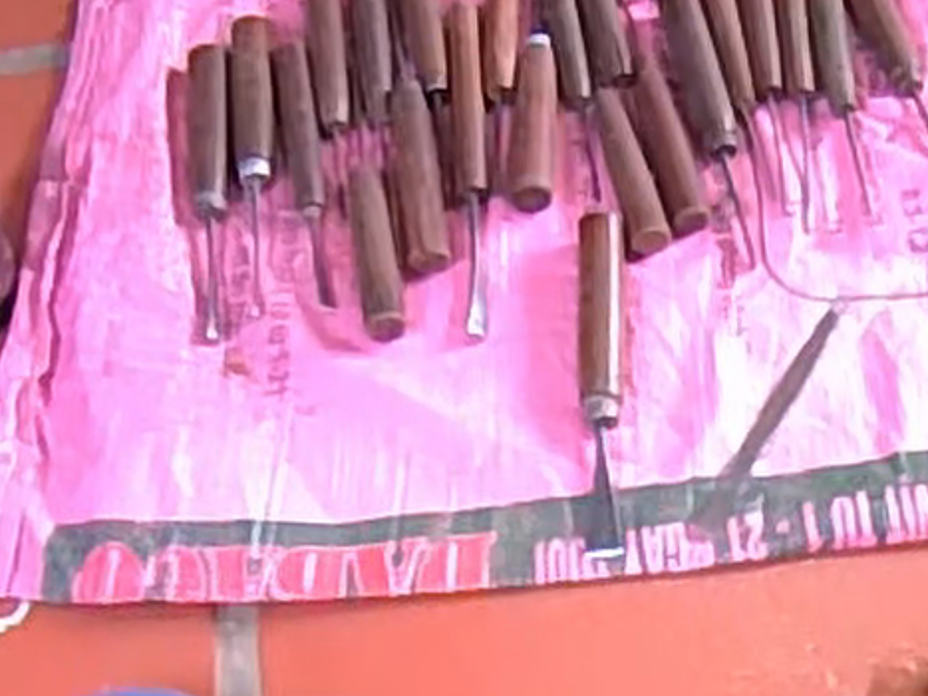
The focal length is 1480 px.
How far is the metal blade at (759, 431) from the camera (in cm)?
65.4
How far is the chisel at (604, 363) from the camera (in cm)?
65.7
